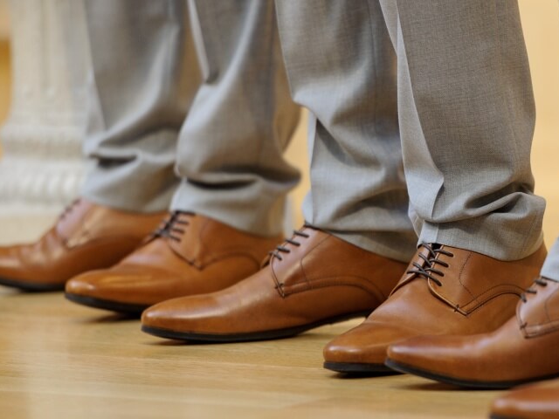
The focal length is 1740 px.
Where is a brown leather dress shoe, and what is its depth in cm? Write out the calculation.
Pixel: (282, 293)
Edge pixels: (143, 330), (401, 264)
Size in the image = sqrt((401 - 143)^2 + (330 - 264)^2) = 266 px
Actual size ≈ 24.9 cm
Distance = focal length * actual size / size in the image = 1740 * 24.9 / 266 = 162.9 cm
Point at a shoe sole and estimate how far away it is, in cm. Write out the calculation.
Pixel: (251, 334)
Edge pixels: (142, 330), (368, 315)
Size in the image = sqrt((368 - 142)^2 + (330 - 315)^2) = 226 px
Actual size ≈ 21.1 cm
Distance = focal length * actual size / size in the image = 1740 * 21.1 / 226 = 162.5 cm
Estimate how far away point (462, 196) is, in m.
1.48
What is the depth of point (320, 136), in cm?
164.4
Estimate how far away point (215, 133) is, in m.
1.77
